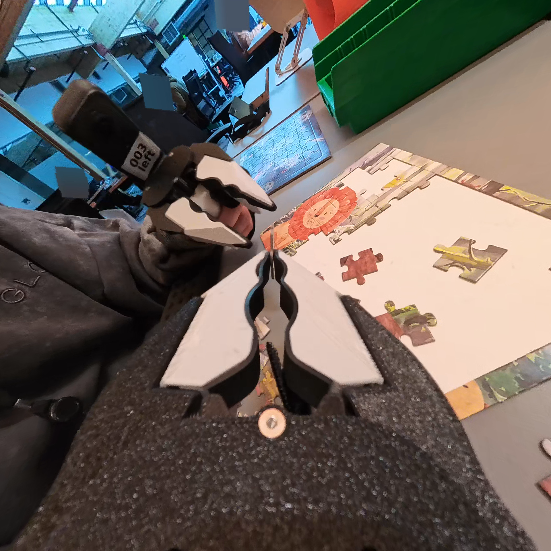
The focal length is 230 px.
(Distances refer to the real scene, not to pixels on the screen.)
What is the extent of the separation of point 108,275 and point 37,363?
141mm

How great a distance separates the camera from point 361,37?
1.392 feet

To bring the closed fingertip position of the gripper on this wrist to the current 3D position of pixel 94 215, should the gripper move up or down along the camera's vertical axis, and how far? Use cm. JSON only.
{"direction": "up", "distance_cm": 44.6}

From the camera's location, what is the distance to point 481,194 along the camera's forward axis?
204 mm

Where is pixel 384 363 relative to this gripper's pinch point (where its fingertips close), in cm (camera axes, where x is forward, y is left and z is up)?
(-8.4, -3.3, -4.1)

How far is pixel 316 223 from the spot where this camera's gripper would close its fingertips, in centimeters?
17.4

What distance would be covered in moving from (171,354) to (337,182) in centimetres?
33.0

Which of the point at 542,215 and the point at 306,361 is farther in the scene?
the point at 542,215

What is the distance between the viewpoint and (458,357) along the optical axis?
151mm

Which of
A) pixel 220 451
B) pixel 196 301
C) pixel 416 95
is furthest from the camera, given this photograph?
pixel 416 95

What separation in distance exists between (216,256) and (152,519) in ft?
1.21

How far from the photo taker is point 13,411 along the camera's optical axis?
26.2cm

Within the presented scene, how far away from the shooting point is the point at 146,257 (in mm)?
381

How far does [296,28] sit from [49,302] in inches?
103.27

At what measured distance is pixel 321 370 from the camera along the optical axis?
0.07m

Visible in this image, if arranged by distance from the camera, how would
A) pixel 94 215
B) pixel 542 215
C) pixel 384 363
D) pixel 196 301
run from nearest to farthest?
1. pixel 384 363
2. pixel 196 301
3. pixel 542 215
4. pixel 94 215

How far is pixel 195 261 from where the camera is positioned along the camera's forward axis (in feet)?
1.22

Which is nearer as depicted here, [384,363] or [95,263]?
[384,363]

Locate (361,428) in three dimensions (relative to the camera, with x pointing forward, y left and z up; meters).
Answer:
(0.051, -0.019, -0.033)

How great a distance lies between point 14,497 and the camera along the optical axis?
9.10 inches

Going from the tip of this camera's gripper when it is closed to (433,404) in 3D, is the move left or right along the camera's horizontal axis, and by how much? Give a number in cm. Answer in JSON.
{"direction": "right", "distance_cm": 4.1}

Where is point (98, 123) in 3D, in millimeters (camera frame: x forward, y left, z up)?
(186, 143, 123)

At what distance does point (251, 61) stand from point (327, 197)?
2850 mm

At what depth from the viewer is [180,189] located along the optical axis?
0.23 metres

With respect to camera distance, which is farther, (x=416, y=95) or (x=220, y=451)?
(x=416, y=95)

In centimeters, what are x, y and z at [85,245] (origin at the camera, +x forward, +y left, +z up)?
(36.3, 29.7, 4.7)

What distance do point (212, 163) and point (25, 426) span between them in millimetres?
355
